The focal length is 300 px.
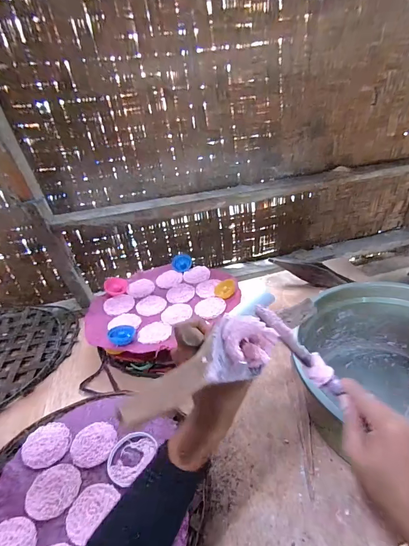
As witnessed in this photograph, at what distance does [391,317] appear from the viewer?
25.51 inches

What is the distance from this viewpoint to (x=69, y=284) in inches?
37.19

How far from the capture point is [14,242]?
0.937m

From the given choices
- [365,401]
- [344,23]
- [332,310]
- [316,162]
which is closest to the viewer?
[365,401]

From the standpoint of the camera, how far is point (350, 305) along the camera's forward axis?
25.90 inches

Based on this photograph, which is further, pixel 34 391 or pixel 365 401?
pixel 34 391

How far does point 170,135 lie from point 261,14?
369mm

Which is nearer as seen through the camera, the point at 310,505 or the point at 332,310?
the point at 310,505

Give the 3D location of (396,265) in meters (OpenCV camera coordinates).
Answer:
(0.798, -0.024, 1.155)

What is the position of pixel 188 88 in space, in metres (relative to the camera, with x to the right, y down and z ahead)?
(-0.038, -0.498, 0.870)

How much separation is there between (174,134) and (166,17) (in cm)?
25.1

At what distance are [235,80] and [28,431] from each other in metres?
0.986

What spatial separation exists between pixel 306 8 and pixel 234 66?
0.219 meters

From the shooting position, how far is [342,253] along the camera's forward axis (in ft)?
3.680

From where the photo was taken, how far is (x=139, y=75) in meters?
0.843

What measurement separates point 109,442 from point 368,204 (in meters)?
1.155

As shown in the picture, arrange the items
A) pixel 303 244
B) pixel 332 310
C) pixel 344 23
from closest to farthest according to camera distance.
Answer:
pixel 332 310 < pixel 344 23 < pixel 303 244

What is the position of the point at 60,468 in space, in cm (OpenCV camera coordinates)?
(-24.6, 34.0, 50.5)

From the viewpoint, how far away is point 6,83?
792 millimetres

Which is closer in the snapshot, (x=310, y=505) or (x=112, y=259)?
(x=310, y=505)

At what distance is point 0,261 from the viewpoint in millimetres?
947

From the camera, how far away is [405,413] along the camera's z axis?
53.8cm

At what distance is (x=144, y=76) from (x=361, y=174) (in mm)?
707
